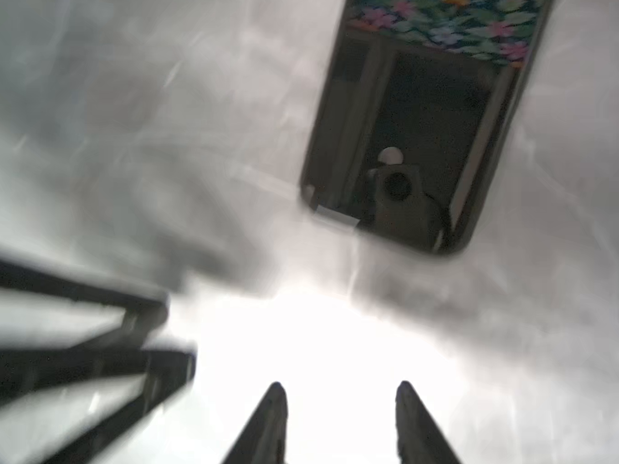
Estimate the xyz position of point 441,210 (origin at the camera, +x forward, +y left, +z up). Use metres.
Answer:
(0.123, -0.056, 0.009)

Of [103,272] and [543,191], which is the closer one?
[543,191]

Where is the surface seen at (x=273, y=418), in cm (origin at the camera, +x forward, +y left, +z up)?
(8.1, 0.8, -4.5)

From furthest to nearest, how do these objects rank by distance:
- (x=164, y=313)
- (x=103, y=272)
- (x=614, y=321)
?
(x=103, y=272) → (x=164, y=313) → (x=614, y=321)

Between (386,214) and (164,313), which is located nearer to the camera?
(386,214)

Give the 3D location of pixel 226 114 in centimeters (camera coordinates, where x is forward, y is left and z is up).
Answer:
(14.5, 3.8, 5.2)

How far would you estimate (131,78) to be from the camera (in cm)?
15.7

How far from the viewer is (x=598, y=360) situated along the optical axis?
11.5cm

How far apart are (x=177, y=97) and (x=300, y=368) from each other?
13.5cm

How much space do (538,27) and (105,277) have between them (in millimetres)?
226

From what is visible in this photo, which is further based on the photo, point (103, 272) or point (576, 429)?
point (103, 272)

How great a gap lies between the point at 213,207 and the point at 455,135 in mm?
113

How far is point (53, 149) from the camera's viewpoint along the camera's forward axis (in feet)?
0.568

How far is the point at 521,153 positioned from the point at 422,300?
6.9cm

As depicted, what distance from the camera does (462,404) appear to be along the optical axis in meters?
0.131

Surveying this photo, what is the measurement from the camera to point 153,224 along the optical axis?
162mm

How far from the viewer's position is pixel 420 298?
0.131 metres

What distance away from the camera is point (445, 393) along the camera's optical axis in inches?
5.22

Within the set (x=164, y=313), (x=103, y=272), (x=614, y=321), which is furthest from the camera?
(x=103, y=272)

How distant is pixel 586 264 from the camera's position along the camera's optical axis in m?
0.112

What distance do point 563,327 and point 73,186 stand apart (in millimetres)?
241

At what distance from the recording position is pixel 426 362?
0.133 meters
